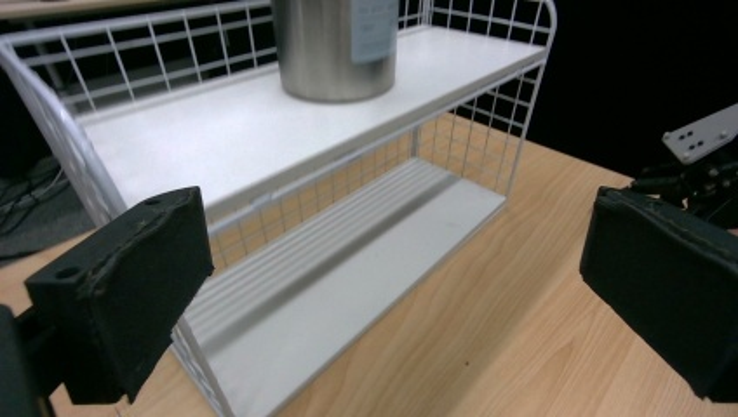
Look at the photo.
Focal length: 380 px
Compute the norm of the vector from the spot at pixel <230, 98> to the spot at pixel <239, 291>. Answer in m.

Looks like 0.188 m.

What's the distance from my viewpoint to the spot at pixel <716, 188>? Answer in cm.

It's about 38.0 cm away.

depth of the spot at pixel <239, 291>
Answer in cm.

36.7 cm.

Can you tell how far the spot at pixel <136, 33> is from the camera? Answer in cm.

Around 187.5 cm.

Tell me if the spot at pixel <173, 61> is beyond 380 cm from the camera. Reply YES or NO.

NO

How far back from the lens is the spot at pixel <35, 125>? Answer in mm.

Somewhere near 1759 mm.

